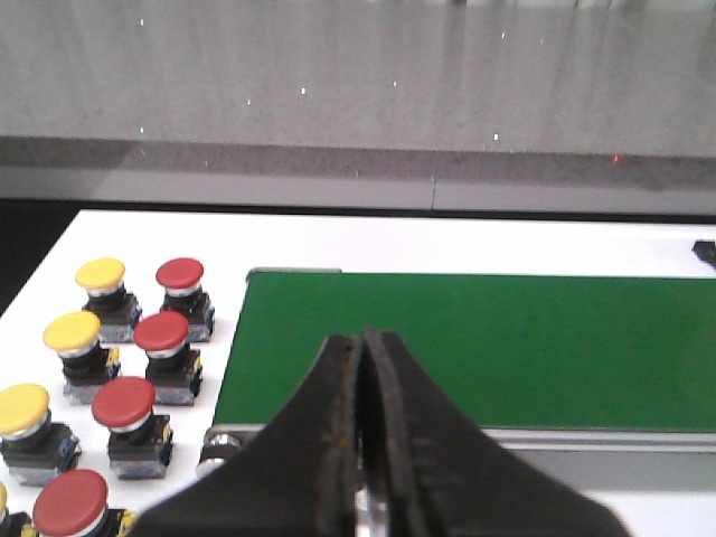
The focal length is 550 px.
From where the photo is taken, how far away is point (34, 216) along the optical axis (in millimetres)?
661

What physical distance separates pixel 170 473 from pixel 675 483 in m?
0.354

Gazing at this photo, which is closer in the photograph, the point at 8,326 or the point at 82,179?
the point at 8,326

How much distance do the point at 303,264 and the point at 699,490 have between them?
0.383m

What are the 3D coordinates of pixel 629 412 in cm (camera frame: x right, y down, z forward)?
(17.3, 10.8, 35.4)

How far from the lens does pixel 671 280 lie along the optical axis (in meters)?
0.459

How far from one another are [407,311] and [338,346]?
316 millimetres

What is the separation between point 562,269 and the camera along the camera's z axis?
22.81 inches

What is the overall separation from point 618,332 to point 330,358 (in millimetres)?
364

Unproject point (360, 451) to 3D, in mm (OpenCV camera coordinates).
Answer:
(0, 39, 105)

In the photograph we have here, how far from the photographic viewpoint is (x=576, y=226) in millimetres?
641

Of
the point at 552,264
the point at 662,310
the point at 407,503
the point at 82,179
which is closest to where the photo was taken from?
the point at 407,503

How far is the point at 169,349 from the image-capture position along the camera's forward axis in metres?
0.390

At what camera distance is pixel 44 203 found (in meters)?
0.653

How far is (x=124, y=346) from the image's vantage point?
0.483 meters

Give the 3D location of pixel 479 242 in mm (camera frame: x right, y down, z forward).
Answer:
(135, -2, 614)

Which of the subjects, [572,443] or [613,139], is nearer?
[572,443]

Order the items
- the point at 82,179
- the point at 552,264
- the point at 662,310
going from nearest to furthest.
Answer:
the point at 662,310, the point at 552,264, the point at 82,179

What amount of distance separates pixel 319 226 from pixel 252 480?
571 millimetres

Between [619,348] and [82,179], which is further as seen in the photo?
[82,179]

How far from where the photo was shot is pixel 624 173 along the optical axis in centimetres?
60.6

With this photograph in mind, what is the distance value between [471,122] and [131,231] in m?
0.406

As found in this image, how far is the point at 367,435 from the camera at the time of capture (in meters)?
0.109
